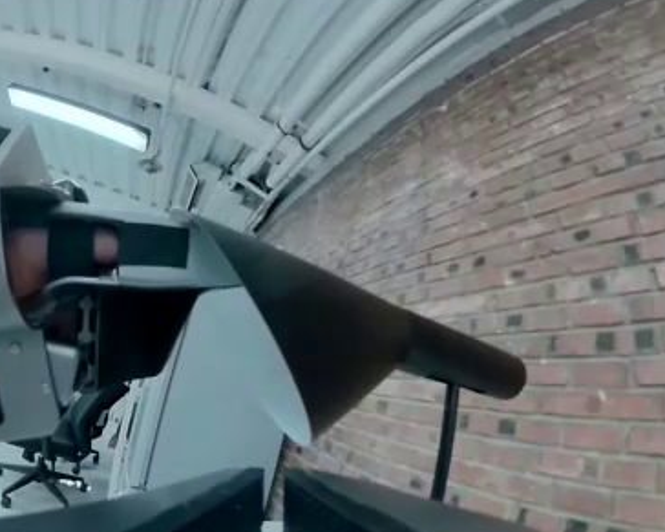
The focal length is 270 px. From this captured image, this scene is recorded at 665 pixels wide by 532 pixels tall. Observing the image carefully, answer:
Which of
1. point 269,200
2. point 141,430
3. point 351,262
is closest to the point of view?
point 141,430

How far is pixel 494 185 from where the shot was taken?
32.51 inches

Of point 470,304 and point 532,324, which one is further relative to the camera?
point 470,304

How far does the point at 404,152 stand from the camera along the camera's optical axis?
4.219 feet

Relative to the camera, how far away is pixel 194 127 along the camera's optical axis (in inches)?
81.49

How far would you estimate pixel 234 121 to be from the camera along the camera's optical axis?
6.034 ft

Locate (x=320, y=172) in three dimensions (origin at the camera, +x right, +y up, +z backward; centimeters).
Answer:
(-7.4, 67.8, -203.5)

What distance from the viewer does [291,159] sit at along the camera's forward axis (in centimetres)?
177.5

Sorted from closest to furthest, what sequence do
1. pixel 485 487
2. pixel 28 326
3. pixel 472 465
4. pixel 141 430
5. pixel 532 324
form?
pixel 28 326 < pixel 485 487 < pixel 472 465 < pixel 532 324 < pixel 141 430

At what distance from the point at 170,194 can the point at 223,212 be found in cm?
96.0

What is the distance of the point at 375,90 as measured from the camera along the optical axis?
1330mm

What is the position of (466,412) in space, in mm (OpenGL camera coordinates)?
(334, -328, -587)

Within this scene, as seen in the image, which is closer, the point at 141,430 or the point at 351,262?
the point at 141,430

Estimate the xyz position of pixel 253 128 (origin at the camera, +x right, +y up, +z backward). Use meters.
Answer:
(-0.529, 1.001, -1.898)

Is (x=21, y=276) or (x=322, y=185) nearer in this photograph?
(x=21, y=276)

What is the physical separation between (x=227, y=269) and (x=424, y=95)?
158.3 centimetres

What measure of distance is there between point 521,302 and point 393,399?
43.1 centimetres

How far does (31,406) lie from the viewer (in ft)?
0.227

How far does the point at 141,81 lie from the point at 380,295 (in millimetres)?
2009

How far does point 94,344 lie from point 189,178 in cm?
257.9

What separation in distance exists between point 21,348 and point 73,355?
2.6 cm

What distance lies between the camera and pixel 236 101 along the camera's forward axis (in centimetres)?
188.4

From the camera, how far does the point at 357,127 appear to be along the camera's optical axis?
1603 mm
